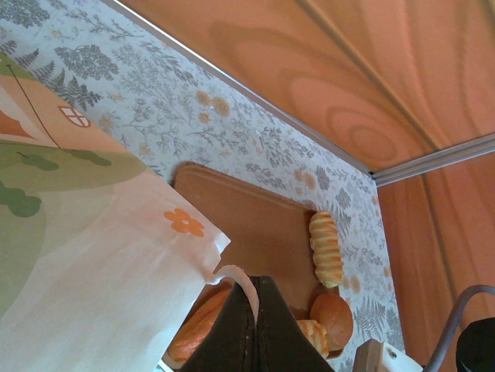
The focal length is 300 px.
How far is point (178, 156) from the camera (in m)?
0.441
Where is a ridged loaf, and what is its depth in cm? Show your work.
Location: (326, 248)
Endpoints: (319, 211), (332, 288)
Apparent size = sqrt((332 - 319)^2 + (288 - 211)^2) = 78 px
Actual size: about 14.5 cm
Distance = focal length * actual size / apparent size = 300 * 14.5 / 78 = 55.8 cm
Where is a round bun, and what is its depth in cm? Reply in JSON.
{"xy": [332, 318], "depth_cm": 50.4}
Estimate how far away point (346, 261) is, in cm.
67.2
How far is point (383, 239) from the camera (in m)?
0.841
